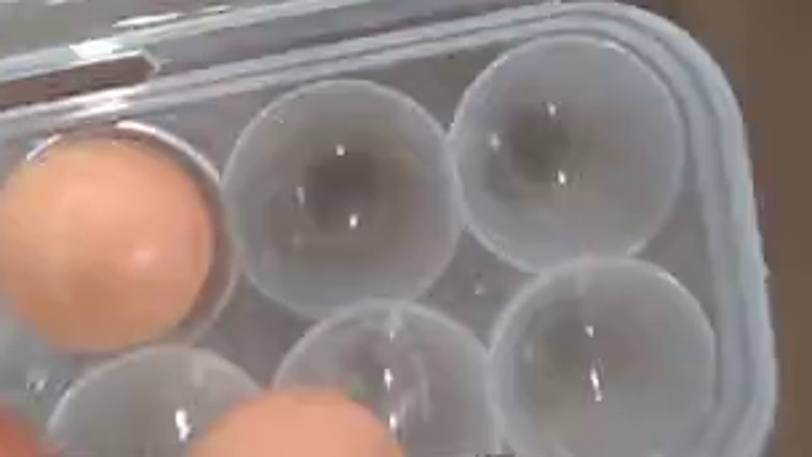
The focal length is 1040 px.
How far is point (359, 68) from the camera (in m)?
0.21
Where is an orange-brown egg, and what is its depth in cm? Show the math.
Position in the image: (100, 244)
Edge pixels: (101, 140), (101, 351)
Apparent span = 351 - 140 = 211 px
Physical span ≈ 4.0 cm
Depth = focal length · physical span / apparent span = 1040 · 4.0 / 211 = 19.7 cm
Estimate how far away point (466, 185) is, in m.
0.22
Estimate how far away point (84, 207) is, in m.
0.19
